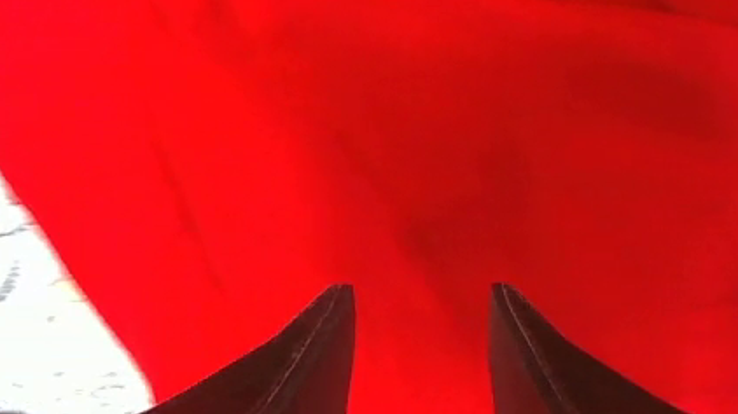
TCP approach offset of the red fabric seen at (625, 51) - 4.4 centimeters
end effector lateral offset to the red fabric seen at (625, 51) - 4.5 centimeters right
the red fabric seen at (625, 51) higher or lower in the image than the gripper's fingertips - higher
